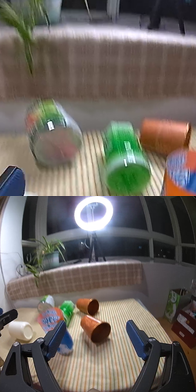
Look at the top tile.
**I'd like to know the width of the green cup at 126,164. No need to be exact.**
6 centimetres

